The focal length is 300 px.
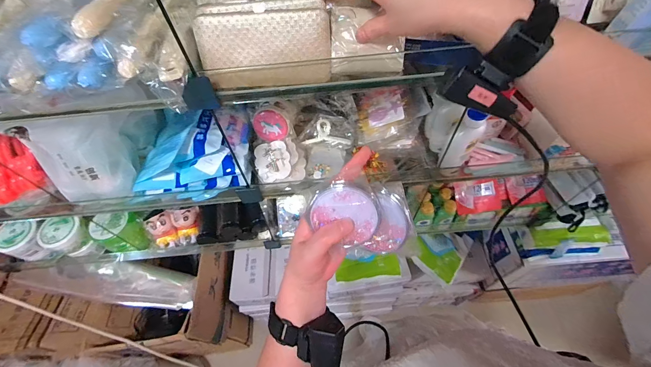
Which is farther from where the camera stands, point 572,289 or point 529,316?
point 529,316

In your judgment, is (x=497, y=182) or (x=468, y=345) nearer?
(x=468, y=345)

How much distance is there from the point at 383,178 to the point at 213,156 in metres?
0.325

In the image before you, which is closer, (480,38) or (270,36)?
(480,38)

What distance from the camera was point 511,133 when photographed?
0.592 m

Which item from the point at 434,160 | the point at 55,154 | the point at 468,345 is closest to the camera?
the point at 468,345

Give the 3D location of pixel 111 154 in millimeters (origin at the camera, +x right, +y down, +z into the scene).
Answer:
(-365, -50, 511)

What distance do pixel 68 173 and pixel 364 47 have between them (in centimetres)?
49.5

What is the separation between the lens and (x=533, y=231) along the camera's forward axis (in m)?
0.826

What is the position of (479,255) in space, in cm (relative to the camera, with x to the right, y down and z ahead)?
(55.3, 25.9, 107.5)

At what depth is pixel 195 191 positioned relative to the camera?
57.9 cm

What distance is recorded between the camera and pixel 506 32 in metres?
0.240

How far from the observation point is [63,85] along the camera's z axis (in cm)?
31.3

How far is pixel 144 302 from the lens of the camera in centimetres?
87.8

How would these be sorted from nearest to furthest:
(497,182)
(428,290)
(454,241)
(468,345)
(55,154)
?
(468,345) < (55,154) < (497,182) < (454,241) < (428,290)

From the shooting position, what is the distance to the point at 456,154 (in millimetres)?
532

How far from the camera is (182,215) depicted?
0.768 m

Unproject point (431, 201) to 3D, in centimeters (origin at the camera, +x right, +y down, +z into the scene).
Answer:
(27.0, 4.5, 76.4)

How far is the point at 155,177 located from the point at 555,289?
130.8 centimetres

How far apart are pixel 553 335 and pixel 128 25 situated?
4.865 feet

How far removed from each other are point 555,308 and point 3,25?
60.88 inches

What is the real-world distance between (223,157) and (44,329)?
81.2cm

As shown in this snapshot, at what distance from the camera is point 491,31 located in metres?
0.244
